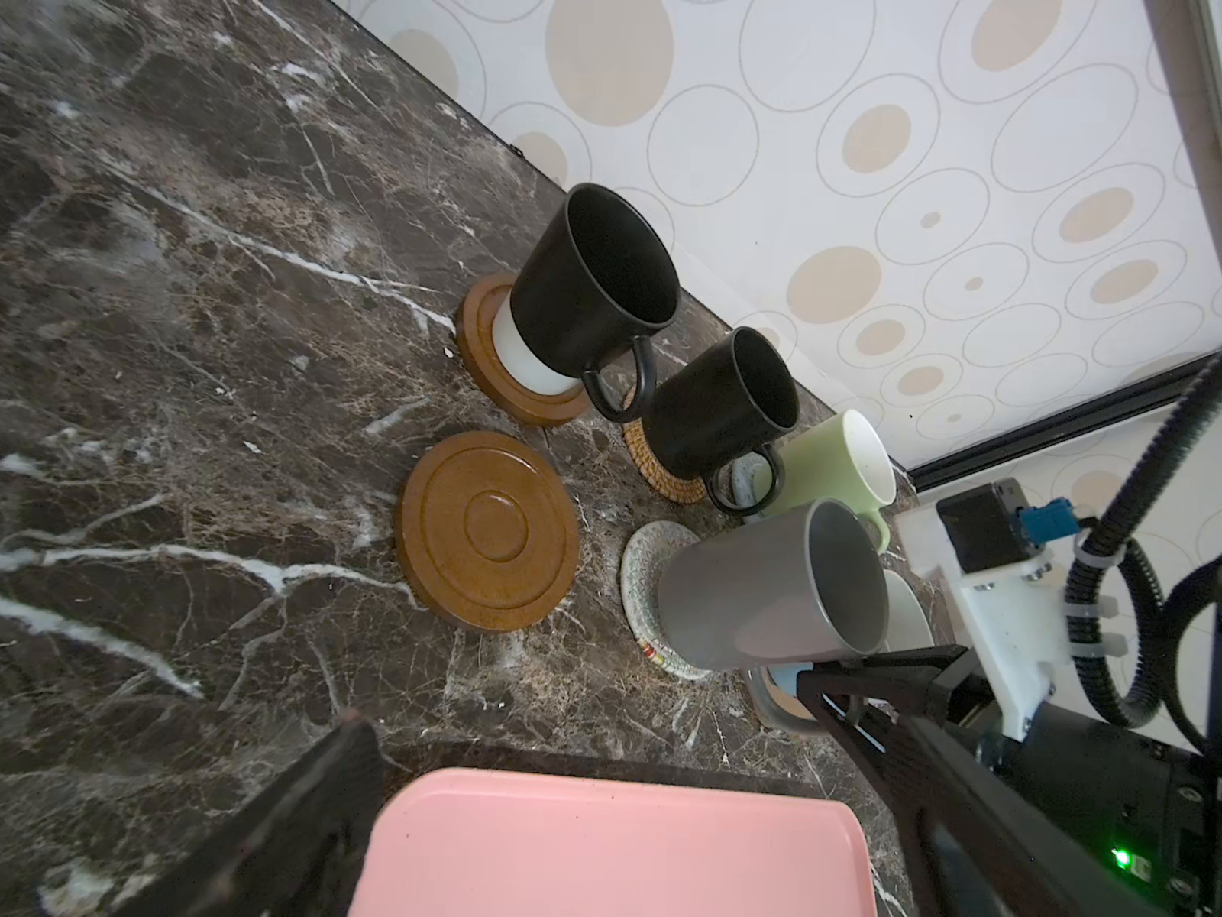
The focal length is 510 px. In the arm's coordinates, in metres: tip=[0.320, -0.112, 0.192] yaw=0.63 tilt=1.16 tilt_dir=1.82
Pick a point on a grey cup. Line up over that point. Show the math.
Grey cup: pixel (771, 594)
Spot straight below the gripper: (336, 782)
Offset right in the picture ≈ 0.158 m
Offset up in the picture ≈ 0.078 m
Picture right, in the arm's axes = (cos(yaw), sin(yaw)) = (cos(0.63), sin(0.63)) = (0.808, 0.589)
Picture up, in the arm's axes = (-sin(yaw), cos(yaw)) = (-0.589, 0.808)
Move = offset right * picture right + offset up * picture up = 0.158 * (0.808, 0.589) + 0.078 * (-0.589, 0.808) = (0.082, 0.156) m
Target = tip + move = (0.320, -0.112) + (0.082, 0.156) = (0.402, 0.044) m
Distance to move = sqrt(0.082^2 + 0.156^2) = 0.176 m
Lined up before moving (within 0.02 m)? 0.176 >= 0.02, so no
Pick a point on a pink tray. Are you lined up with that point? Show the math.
Pink tray: pixel (486, 842)
Spot straight below the gripper: (336, 782)
Offset right in the picture ≈ 0.069 m
Offset up in the picture ≈ -0.022 m
Picture right, in the arm's axes = (cos(yaw), sin(yaw)) = (cos(0.63), sin(0.63)) = (0.808, 0.589)
Picture up, in the arm's axes = (-sin(yaw), cos(yaw)) = (-0.589, 0.808)
Move = offset right * picture right + offset up * picture up = 0.069 * (0.808, 0.589) + (-0.022) * (-0.589, 0.808) = (0.069, 0.023) m
Target = tip + move = (0.320, -0.112) + (0.069, 0.023) = (0.389, -0.089) m
Distance to move = sqrt(0.069^2 + 0.023^2) = 0.073 m
Lined up (within 0.02 m)? 0.073 >= 0.02, so no
